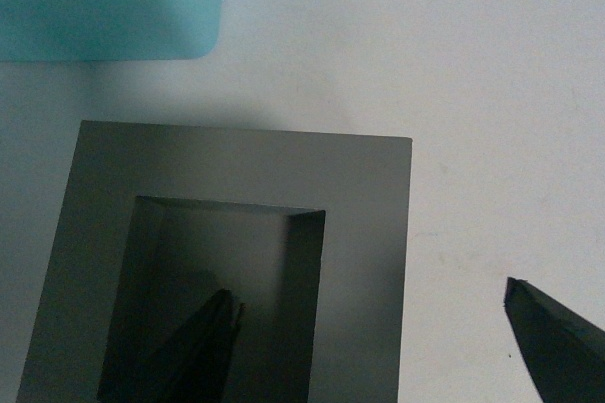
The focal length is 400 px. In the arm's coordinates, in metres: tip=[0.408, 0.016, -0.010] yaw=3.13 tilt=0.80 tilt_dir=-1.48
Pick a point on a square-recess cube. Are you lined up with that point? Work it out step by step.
Square-recess cube: pixel (285, 219)
Where the gripper would land if lowered straight down: (351, 294)
Offset right in the picture ~ -0.018 m
Offset up in the picture ~ 0.020 m
Picture right, in the arm's axes = (cos(yaw), sin(yaw)) = (cos(3.13), sin(3.13)) = (-1.000, 0.012)
Picture up, in the arm's axes = (-sin(yaw), cos(yaw)) = (-0.012, -1.000)
Move = offset right * picture right + offset up * picture up = -0.018 * (-1.000, 0.012) + 0.020 * (-0.012, -1.000) = (0.018, -0.020) m
New position = tip + move = (0.408, 0.016) + (0.018, -0.020) = (0.426, -0.004) m
Distance to move = sqrt(0.018**2 + (-0.020)**2) = 0.027 m
Lined up (within 0.02 m)? 0.027 >= 0.02, so no
